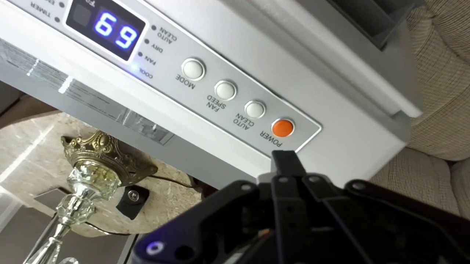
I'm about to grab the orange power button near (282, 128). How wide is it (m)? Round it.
0.02 meters
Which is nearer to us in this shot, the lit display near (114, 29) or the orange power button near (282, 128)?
the lit display
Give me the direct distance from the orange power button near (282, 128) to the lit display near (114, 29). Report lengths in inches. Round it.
5 inches
